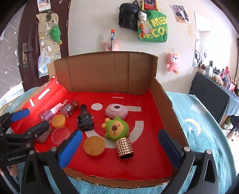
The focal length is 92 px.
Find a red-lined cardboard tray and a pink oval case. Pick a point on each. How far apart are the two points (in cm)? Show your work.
Red-lined cardboard tray: at (149, 156), depth ≈ 13.0 cm
Pink oval case: at (116, 112), depth ≈ 19.6 cm
Gap in the image plane ≈ 9.1 cm
Depth gap = 19.6 - 13.0 = 6.6 cm
Distance = sqrt(gap in the image plane^2 + depth gap^2) = sqrt(9.1^2 + 6.6^2) = 11.2 cm
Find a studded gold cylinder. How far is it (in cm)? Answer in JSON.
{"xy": [124, 147], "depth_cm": 12.6}
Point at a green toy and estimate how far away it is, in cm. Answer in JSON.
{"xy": [117, 129], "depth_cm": 14.6}
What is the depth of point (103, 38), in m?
0.907
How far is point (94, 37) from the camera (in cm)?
90.3
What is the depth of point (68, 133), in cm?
13.0
